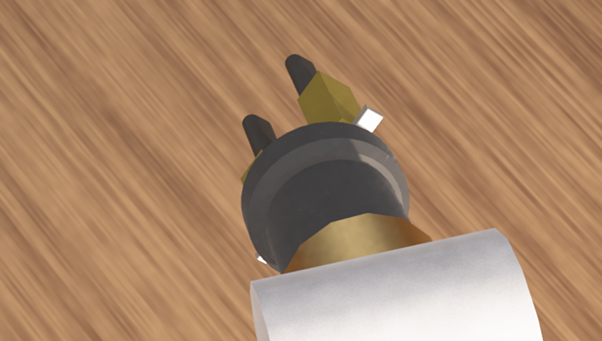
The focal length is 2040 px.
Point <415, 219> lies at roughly 1388 millimeters from the camera.
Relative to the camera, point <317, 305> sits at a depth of 876 millimeters.
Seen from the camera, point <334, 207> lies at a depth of 973 millimeters.
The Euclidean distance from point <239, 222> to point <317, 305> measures 515 millimeters.
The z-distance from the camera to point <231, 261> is 1375 millimeters.
